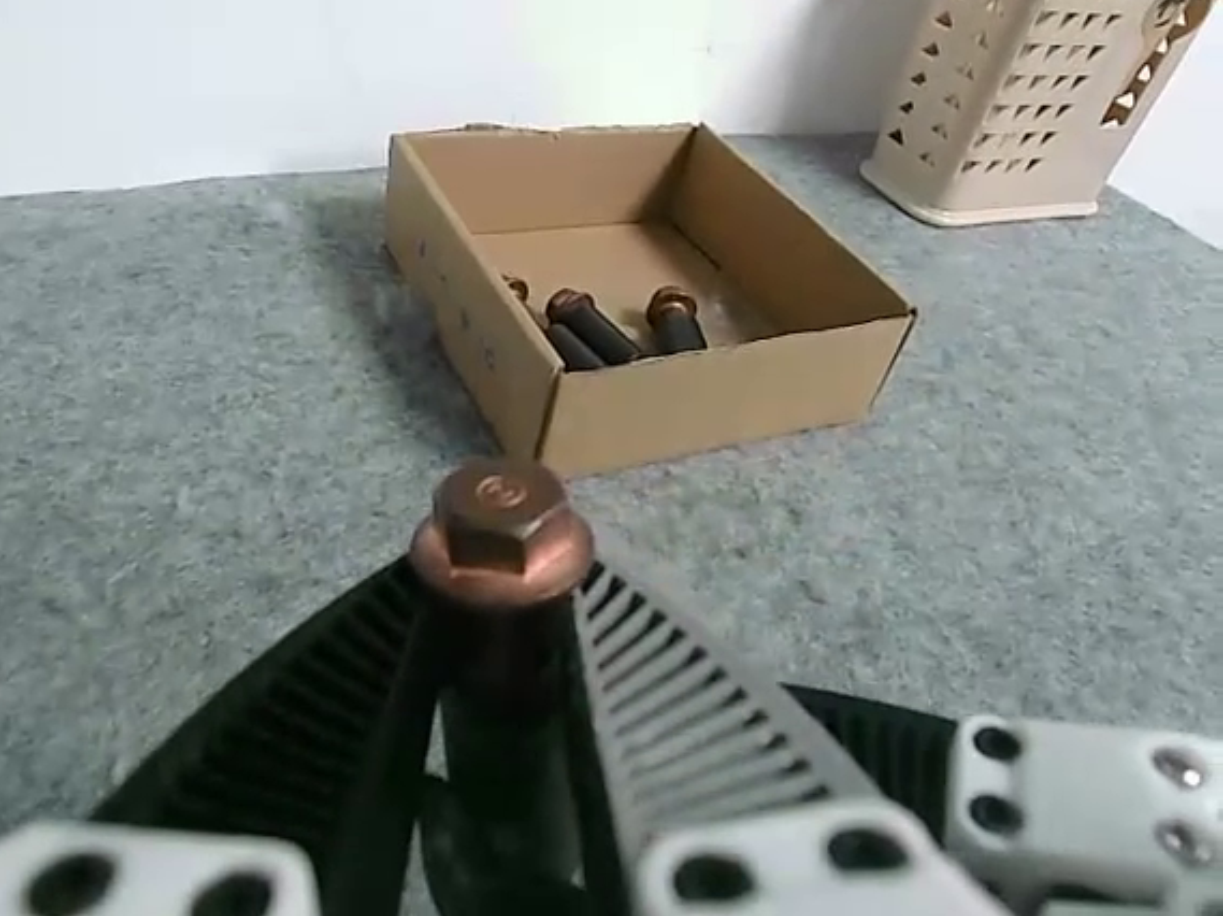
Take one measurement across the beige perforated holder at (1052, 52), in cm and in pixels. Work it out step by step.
Real size ≈ 14.9 cm
Edges: (934, 1), (1162, 91)
Size in the image = √((1162 - 934)² + (91 - 1)²) = 245 px
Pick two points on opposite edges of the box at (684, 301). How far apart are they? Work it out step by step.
Real size ≈ 20.1 cm
Edges: (426, 301), (908, 301)
Size in the image = 908 - 426 = 482 px
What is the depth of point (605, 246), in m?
0.509
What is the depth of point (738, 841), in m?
0.071
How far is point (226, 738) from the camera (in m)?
0.090
